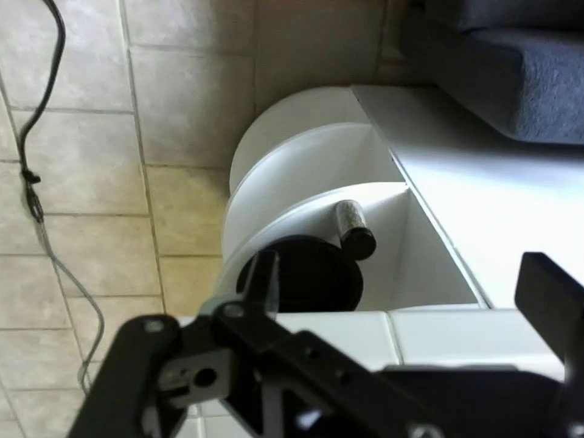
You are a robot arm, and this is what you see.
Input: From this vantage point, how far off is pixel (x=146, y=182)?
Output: 1281 mm.
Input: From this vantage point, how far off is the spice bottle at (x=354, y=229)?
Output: 556 mm.
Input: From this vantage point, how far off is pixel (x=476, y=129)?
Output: 868 mm.
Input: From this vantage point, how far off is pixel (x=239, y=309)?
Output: 116 mm.
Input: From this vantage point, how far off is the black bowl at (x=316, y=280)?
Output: 689 mm.
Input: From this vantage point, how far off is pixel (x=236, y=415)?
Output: 112 mm.
